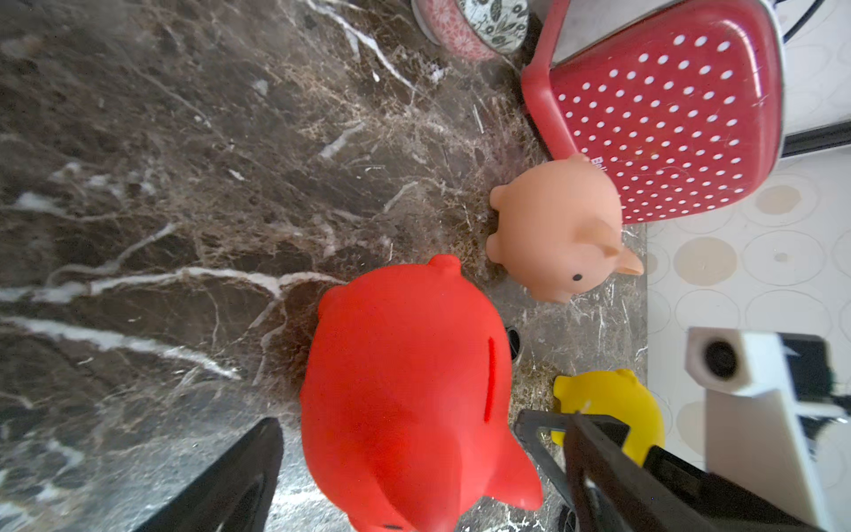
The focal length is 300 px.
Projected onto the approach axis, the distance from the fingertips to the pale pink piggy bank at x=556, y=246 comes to 15.5 cm.
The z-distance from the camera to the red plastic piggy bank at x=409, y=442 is 9.7 cm.
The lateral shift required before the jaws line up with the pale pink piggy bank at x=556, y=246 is 10.7 cm right.
